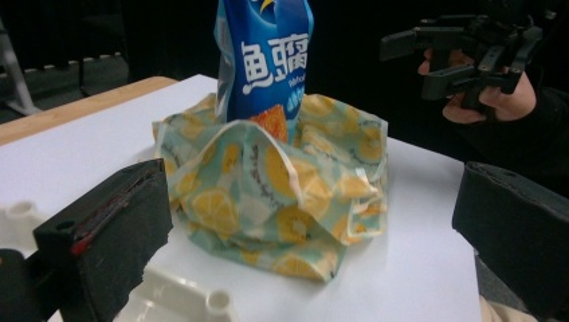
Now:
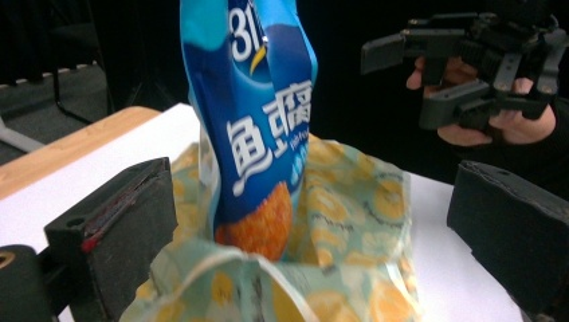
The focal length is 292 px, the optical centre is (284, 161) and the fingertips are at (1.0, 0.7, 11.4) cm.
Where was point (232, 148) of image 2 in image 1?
[244, 61]
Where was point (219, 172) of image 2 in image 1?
[234, 73]
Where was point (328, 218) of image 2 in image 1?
[316, 147]
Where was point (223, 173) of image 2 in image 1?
[236, 75]
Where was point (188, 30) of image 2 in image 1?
out of view
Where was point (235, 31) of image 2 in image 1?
out of view
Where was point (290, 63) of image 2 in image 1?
[292, 17]
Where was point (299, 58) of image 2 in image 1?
[300, 16]
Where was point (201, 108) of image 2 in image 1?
[225, 22]
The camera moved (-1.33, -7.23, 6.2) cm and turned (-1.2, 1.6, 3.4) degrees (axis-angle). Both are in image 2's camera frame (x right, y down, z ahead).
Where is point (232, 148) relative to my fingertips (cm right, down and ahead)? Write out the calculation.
Same point in image 1: (244, 61)
Lens distortion: small
Corrected for the turn = (244, 61) rotated by (1.2, -1.6, -3.4) degrees = (229, 56)
Shift in y = 56 - 148 = -92 px
Pixels from centre = 56 - 161 = -105 px
Depth = (focal length * move down - pixels from centre * move ahead) / shift = (292 * (-7.23) - (-105) * 6.2) / (-92) = (-2111.16 - (-651)) / (-92) = -1460.16 / (-92) = 15.9 cm
Right of the camera = (x - centre x) * depth / focal length = (232 - 284) * 15.9 / 292 = -2.8 cm
Down from the camera = (y - centre y) * depth / focal length = (148 - 161) * 15.9 / 292 = -0.7 cm
Offset = (right, down, depth) - fingertips = (-2.8, -0.7, 15.9) - (1.0, 0.7, 11.4) = (-3.8, -1.4, 4.5) cm
If I closed now, would that point be between the fingertips? no
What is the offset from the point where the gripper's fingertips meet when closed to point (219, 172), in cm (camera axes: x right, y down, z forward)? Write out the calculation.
Same point in image 1: (234, 73)
Lens distortion: small
Corrected for the turn = (234, 73) rotated by (1.2, -1.6, -3.4) degrees = (220, 69)
Shift in y = 69 - 172 = -103 px
Pixels from centre = 69 - 161 = -92 px
Depth = (focal length * move down - pixels from centre * move ahead) / shift = (292 * (-7.23) - (-92) * 6.2) / (-103) = (-2111.16 - (-570.4)) / (-103) = -1540.76 / (-103) = 15.0 cm
Right of the camera = (x - centre x) * depth / focal length = (219 - 284) * 15.0 / 292 = -3.3 cm
Down from the camera = (y - centre y) * depth / focal length = (172 - 161) * 15.0 / 292 = 0.6 cm
Offset = (right, down, depth) - fingertips = (-3.3, 0.6, 15.0) - (1.0, 0.7, 11.4) = (-4.3, -0.1, 3.6) cm
If I closed now, would that point be between the fingertips? no
